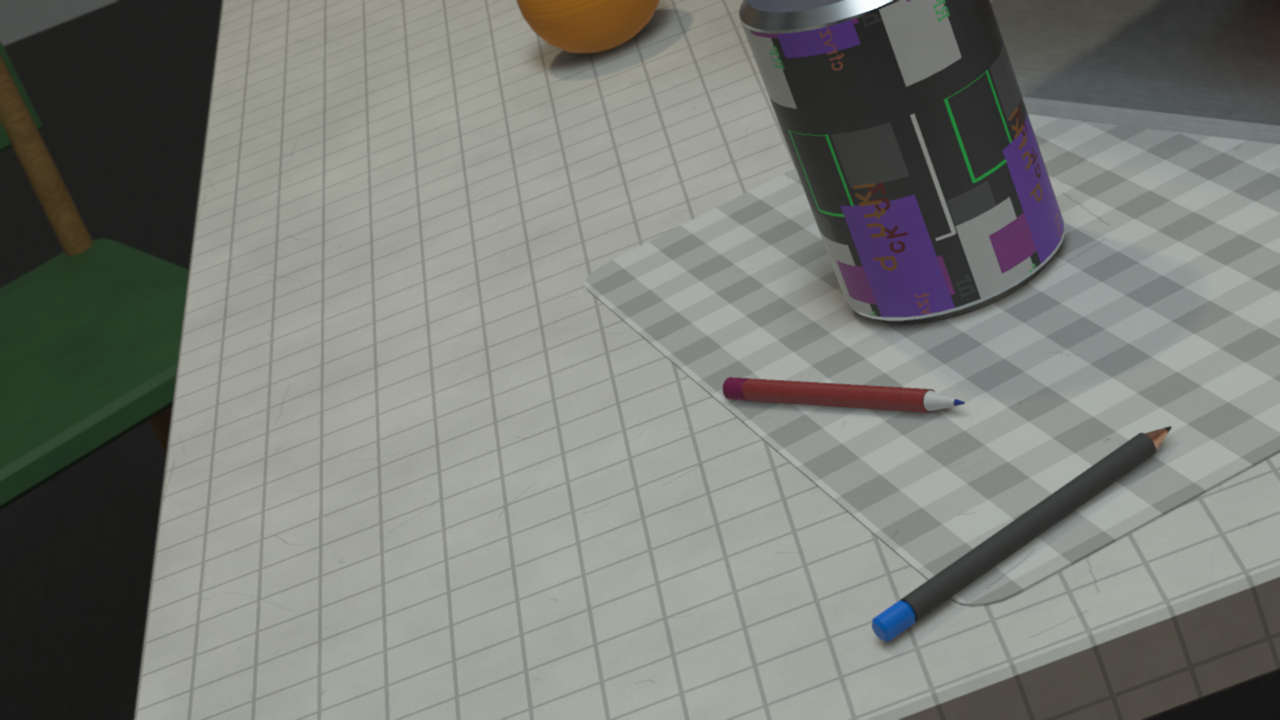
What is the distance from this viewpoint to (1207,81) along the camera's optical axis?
38.28 inches

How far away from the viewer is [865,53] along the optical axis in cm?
86.0

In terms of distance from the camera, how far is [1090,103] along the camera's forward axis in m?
0.99

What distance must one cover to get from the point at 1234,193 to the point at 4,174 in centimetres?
402.2

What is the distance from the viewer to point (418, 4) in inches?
55.87

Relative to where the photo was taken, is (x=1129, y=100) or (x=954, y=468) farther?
(x=1129, y=100)

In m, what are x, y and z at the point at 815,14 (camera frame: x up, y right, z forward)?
(0.103, 0.052, 0.860)

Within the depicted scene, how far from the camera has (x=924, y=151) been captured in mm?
873

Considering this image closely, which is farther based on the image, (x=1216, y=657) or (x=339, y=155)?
(x=339, y=155)

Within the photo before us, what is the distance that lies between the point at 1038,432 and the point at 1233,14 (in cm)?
26.0

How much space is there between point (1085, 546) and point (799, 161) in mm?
193

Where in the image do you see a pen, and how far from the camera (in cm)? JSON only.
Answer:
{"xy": [837, 395], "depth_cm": 87.2}

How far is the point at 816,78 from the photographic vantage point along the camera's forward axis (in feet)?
2.85

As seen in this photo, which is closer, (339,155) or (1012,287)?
(1012,287)

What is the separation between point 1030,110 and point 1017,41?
0.06 metres

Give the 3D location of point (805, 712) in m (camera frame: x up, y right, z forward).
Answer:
(-0.090, 0.042, 0.737)

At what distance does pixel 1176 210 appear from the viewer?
911 mm

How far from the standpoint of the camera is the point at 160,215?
13.946 feet
